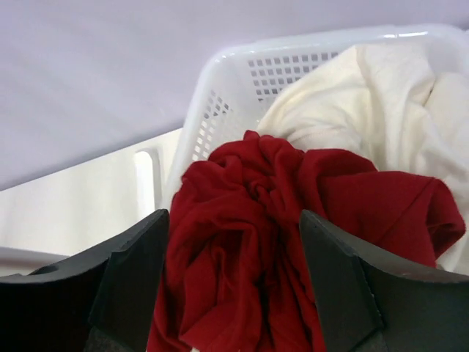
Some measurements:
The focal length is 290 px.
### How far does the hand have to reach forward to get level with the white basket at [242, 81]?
9.3 in more.

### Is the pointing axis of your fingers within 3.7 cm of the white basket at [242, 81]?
no

